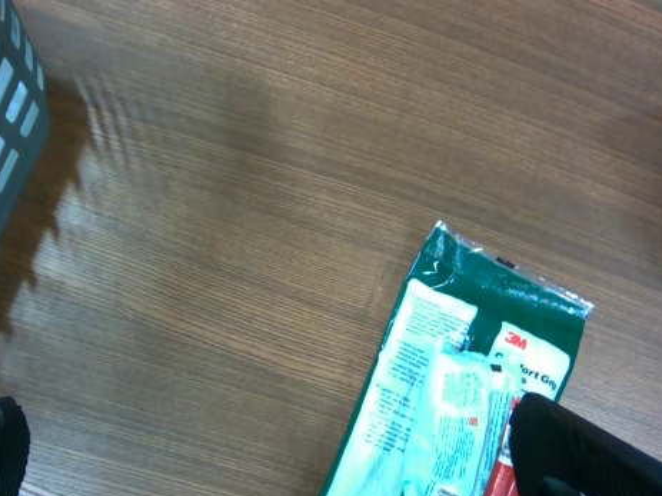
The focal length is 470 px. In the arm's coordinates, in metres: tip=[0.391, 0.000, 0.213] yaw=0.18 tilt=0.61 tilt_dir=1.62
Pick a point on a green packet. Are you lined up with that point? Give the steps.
Green packet: pixel (473, 308)
Where the gripper would land if lowered vertically: (237, 355)
Error right in the picture ≈ 0.163 m
Error up in the picture ≈ 0.034 m
Picture right, in the arm's axes = (cos(yaw), sin(yaw)) = (cos(0.18), sin(0.18)) = (0.984, 0.179)
Picture up, in the arm's axes = (-sin(yaw), cos(yaw)) = (-0.179, 0.984)
Move = error right × picture right + error up × picture up = 0.163 × (0.984, 0.179) + 0.034 × (-0.179, 0.984) = (0.154, 0.063) m
Goal = tip + move = (0.391, 0.000) + (0.154, 0.063) = (0.545, 0.063) m
Distance to move = √(0.154² + 0.063²) = 0.166 m
Lined up (within 0.02 m)? 0.166 ≥ 0.02, so no
